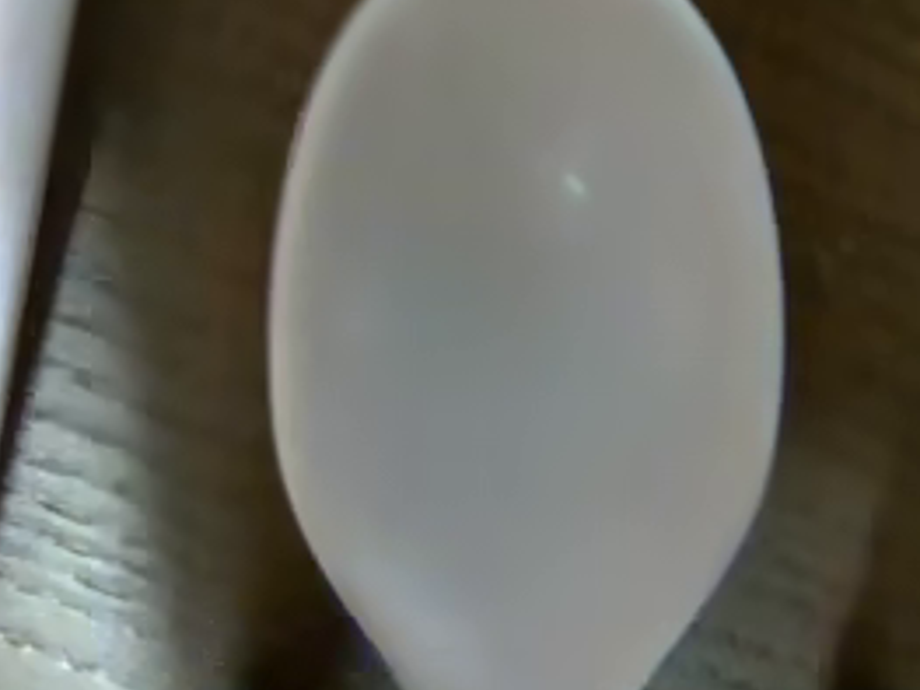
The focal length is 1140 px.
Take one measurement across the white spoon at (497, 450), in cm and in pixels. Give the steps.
True size ≈ 3.2 cm
Opposite edges: (281, 450), (771, 450)
Apparent size = 771 - 281 = 490 px
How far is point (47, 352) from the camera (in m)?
0.082
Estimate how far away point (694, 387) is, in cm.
7.1
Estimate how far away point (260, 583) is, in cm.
8.9
